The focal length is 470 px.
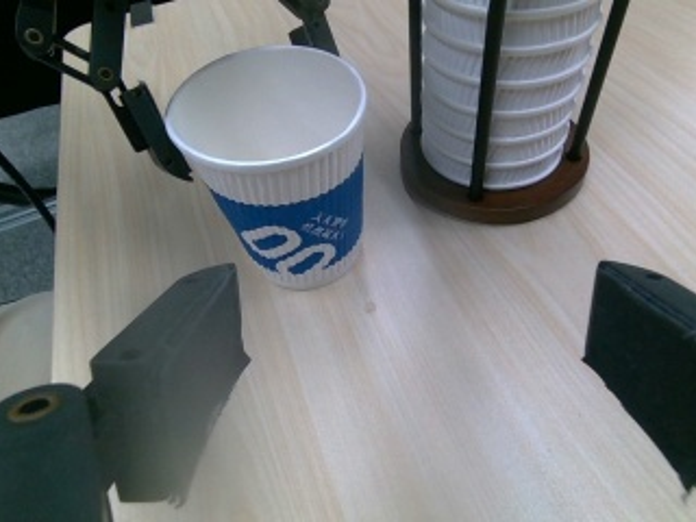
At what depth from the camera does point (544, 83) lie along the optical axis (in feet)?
0.647

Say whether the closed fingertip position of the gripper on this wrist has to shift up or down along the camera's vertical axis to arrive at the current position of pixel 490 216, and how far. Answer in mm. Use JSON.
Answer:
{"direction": "up", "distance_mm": 30}

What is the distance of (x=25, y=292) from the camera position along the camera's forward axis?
1.133 metres

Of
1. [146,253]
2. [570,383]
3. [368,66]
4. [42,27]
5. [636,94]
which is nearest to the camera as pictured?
[42,27]

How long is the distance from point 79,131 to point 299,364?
0.263 m

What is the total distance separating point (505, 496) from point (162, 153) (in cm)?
18.5

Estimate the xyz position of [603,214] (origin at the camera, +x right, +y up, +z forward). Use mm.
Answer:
(136, 25, 243)

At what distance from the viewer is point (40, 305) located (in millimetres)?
347

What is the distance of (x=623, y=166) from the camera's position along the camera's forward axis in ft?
0.861

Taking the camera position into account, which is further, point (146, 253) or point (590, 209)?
point (146, 253)

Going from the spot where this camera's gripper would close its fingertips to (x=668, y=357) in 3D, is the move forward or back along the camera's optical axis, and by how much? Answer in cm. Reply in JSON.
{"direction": "back", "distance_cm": 3.9}

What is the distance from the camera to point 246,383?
212 millimetres

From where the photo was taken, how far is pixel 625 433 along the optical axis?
0.584 ft

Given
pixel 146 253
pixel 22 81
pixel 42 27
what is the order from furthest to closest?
1. pixel 22 81
2. pixel 146 253
3. pixel 42 27

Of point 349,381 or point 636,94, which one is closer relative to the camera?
point 349,381

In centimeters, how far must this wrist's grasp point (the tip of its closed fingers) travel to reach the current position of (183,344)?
5.6

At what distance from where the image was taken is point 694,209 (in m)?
0.238

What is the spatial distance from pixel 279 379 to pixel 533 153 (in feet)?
0.533

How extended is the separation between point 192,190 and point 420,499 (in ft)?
0.711

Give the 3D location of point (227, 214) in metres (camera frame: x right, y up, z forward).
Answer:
(-0.051, 0.020, 0.202)

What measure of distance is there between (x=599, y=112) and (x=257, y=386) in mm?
264

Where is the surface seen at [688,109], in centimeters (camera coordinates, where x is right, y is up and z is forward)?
(21.5, 9.6, 28.5)

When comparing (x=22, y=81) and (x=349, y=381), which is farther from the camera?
(x=22, y=81)

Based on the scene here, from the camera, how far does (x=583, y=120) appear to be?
234 millimetres

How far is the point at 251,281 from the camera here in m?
0.246

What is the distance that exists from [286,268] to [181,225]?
9.2cm

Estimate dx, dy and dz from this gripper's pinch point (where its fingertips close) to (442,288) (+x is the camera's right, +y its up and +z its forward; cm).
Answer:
(3.1, -0.7, 11.7)
